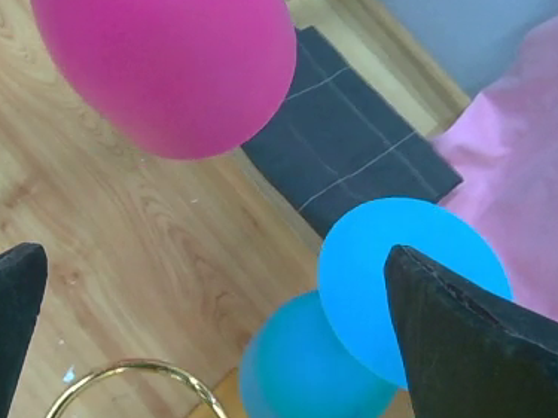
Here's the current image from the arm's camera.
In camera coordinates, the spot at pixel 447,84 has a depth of 62.9 cm.
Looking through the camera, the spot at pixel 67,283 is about 49.9 cm away.
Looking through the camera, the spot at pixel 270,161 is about 50.8 cm away.
